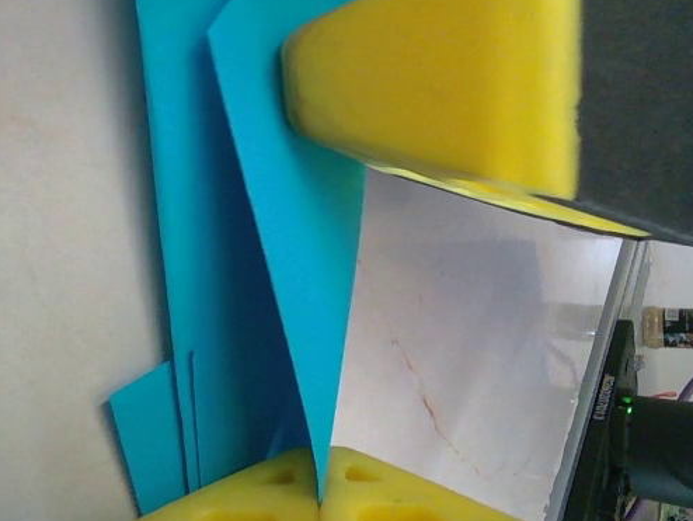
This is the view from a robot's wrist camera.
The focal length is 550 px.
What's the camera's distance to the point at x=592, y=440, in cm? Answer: The depth is 32.6cm.
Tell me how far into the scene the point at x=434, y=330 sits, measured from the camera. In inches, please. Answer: It's about 6.0in away.
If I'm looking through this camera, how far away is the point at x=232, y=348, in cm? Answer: 8.1cm, roughly.
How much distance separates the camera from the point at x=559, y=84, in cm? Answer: Roughly 6.7cm from the viewpoint.
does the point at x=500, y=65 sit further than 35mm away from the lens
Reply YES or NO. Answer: YES.
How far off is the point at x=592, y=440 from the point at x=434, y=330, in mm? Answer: Close to 227mm.
